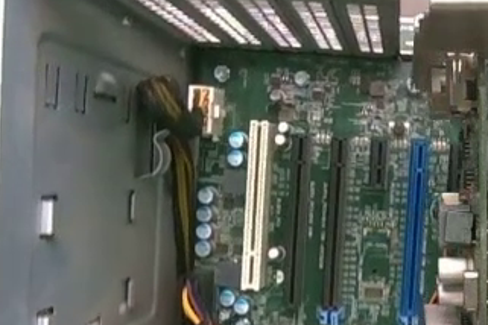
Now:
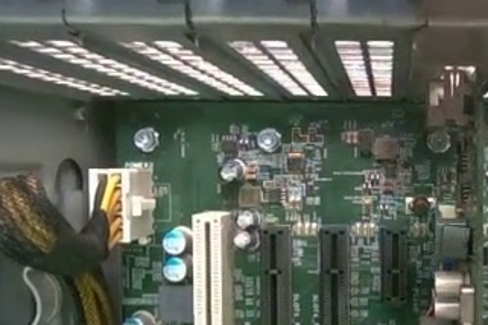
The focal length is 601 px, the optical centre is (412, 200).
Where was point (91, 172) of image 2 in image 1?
[190, 87]
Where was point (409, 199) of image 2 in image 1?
[391, 123]
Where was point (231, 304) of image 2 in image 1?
[270, 185]
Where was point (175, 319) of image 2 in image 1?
[232, 193]
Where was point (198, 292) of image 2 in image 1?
[250, 173]
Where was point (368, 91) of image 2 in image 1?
[368, 48]
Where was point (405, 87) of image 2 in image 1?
[390, 43]
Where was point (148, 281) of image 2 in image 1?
[215, 167]
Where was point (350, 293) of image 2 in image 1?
[348, 183]
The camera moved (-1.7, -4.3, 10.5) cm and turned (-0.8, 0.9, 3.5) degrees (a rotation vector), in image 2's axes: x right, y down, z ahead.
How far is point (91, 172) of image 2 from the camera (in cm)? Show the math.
In image 1: (190, 87)
Lens distortion: small
Corrected for the turn = (190, 87) rotated by (0.8, -0.9, -3.5) degrees = (172, 92)
Parallax in x = 172 - 91 = 81 px
Pixels from centre = 172 - 412 = -240 px
Depth = (focal length * move right - pixels from centre * move ahead) / parallax = (601 * (-1.7) - (-240) * 10.5) / 81 = (-1021.7 - (-2520)) / 81 = 1498.3 / 81 = 18.5 cm
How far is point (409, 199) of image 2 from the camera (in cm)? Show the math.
In image 1: (391, 123)
Lens distortion: small
Corrected for the turn = (391, 123) rotated by (0.8, -0.9, -3.5) degrees = (377, 116)
Parallax in y = 116 - 199 = -83 px
Pixels from centre = 116 - 200 = -84 px
Depth = (focal length * move down - pixels from centre * move ahead) / parallax = (601 * (-4.3) - (-84) * 10.5) / (-83) = (-2584.3 - (-882)) / (-83) = -1702.3 / (-83) = 20.5 cm
